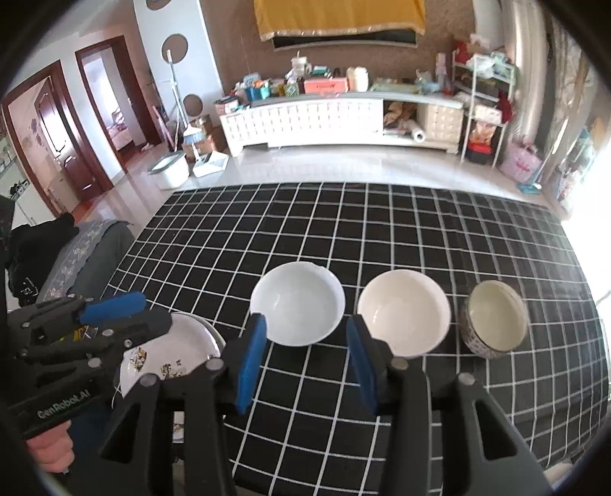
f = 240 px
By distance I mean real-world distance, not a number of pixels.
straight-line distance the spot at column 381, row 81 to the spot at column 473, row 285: 144.3cm.
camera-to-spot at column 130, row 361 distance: 23.7cm.
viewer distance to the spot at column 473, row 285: 29.2cm.
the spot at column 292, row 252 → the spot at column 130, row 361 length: 31.1cm.
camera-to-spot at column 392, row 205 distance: 42.5cm.
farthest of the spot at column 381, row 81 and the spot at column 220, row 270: The spot at column 381, row 81.
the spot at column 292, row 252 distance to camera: 38.4cm.
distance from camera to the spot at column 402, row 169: 125.4cm.
